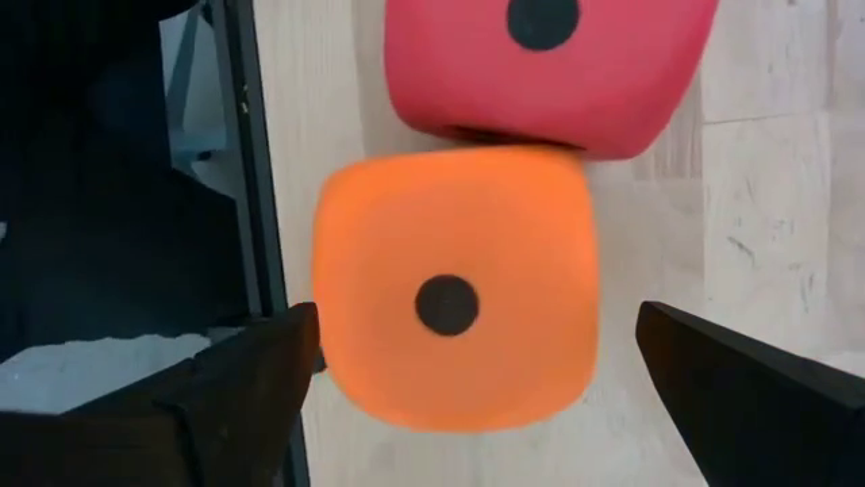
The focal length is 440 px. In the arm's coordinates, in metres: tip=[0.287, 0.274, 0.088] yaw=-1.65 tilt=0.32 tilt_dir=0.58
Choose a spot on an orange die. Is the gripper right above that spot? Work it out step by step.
Orange die: at (453, 290)
Spot straight below the gripper: (477, 314)
Error right in the image ~ -0.007 m
Error up in the image ~ 0.007 m
Image right, in the arm's axes = (cos(yaw), sin(yaw)) = (cos(-1.65), sin(-1.65)) = (-0.079, -0.997)
Image up, in the arm's axes = (-sin(yaw), cos(yaw)) = (0.997, -0.079)
Move = error right * image right + error up * image up = -0.007 * (-0.079, -0.997) + 0.007 * (0.997, -0.079) = (0.008, 0.006) m
New position = tip + move = (0.287, 0.274) + (0.008, 0.006) = (0.295, 0.280) m
Length of the move = sqrt(0.008**2 + 0.006**2) = 0.010 m
Lined up (within 0.02 m)? 0.010 < 0.02, so yes
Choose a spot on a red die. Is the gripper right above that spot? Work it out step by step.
Red die: at (539, 68)
Spot straight below the gripper: (477, 314)
Error right in the image ~ 0.014 m
Error up in the image ~ 0.060 m
Image right, in the arm's axes = (cos(yaw), sin(yaw)) = (cos(-1.65), sin(-1.65)) = (-0.079, -0.997)
Image up, in the arm's axes = (-sin(yaw), cos(yaw)) = (0.997, -0.079)
Move = error right * image right + error up * image up = 0.014 * (-0.079, -0.997) + 0.060 * (0.997, -0.079) = (0.059, -0.019) m
New position = tip + move = (0.287, 0.274) + (0.059, -0.019) = (0.346, 0.255) m
Length of the move = sqrt(0.059**2 + (-0.019)**2) = 0.062 m
Lined up (within 0.02 m)? 0.062 >= 0.02, so no
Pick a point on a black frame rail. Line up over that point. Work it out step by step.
Black frame rail: at (249, 164)
Spot straight below the gripper: (477, 314)
Error right in the image ~ -0.106 m
Error up in the image ~ 0.044 m
Image right, in the arm's axes = (cos(yaw), sin(yaw)) = (cos(-1.65), sin(-1.65)) = (-0.079, -0.997)
Image up, in the arm's axes = (-sin(yaw), cos(yaw)) = (0.997, -0.079)
Move = error right * image right + error up * image up = -0.106 * (-0.079, -0.997) + 0.044 * (0.997, -0.079) = (0.052, 0.102) m
New position = tip + move = (0.287, 0.274) + (0.052, 0.102) = (0.339, 0.376) m
Length of the move = sqrt(0.052**2 + 0.102**2) = 0.114 m
Lined up to begin with (within 0.02 m)? 0.114 >= 0.02, so no
